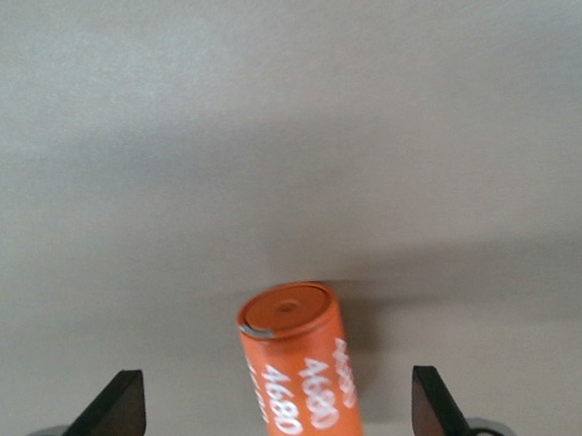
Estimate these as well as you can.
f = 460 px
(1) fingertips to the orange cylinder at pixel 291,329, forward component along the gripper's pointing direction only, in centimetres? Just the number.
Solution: 2.5
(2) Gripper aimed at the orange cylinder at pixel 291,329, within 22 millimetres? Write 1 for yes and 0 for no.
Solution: 1
